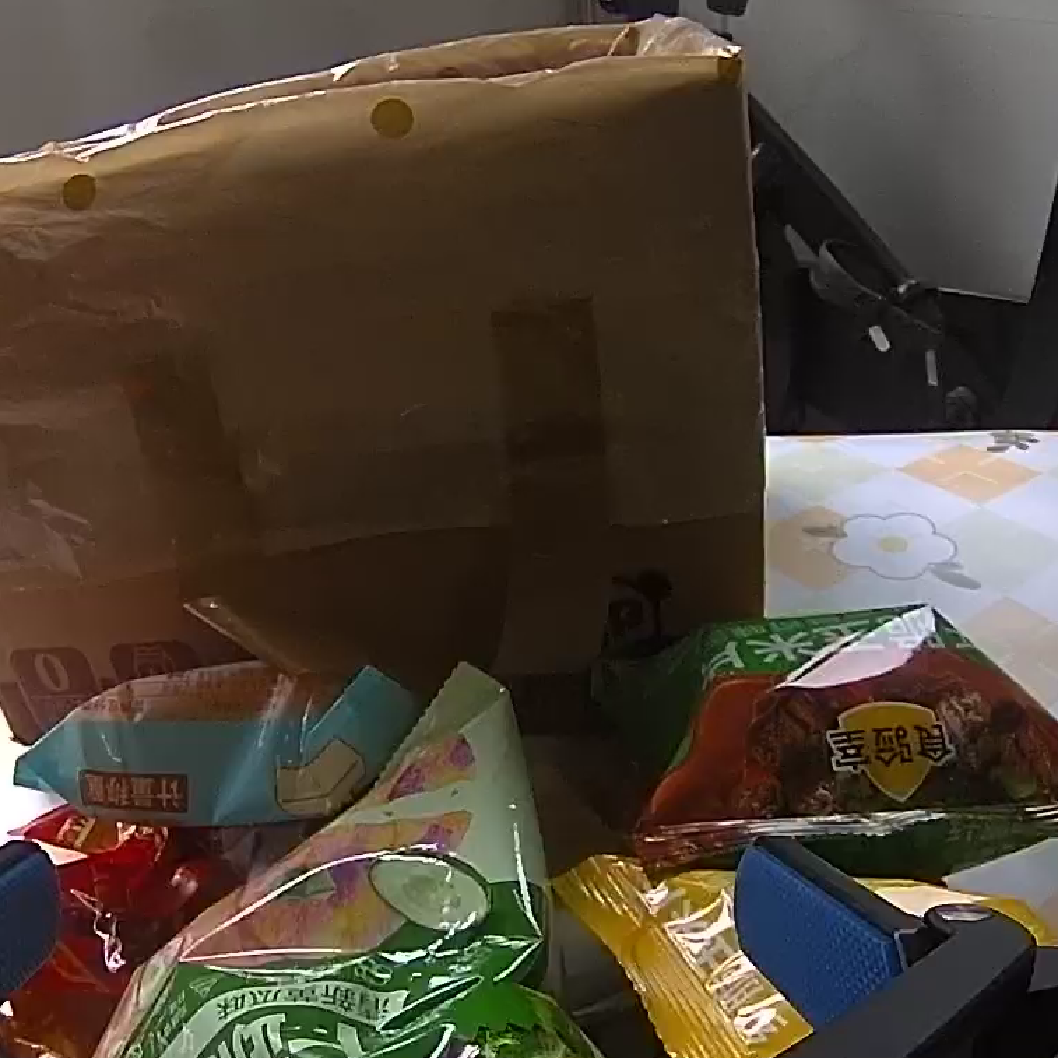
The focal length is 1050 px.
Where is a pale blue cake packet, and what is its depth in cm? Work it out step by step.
Location: (220, 745)
Opposite edges: (217, 667), (221, 826)
Size in the image = sqrt((221 - 217)**2 + (826 - 667)**2) = 159 px
True size ~ 4.7 cm
Distance from the camera = focal length * true size / size in the image = 1050 * 4.7 / 159 = 31.0 cm
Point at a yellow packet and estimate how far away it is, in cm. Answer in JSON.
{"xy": [668, 969], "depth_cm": 19.1}
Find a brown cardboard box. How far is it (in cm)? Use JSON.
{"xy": [303, 354], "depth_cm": 30.7}
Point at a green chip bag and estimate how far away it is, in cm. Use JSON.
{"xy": [331, 969], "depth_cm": 19.1}
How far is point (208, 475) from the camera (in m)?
0.33
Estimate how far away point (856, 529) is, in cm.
45.8
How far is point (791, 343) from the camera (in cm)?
126.2
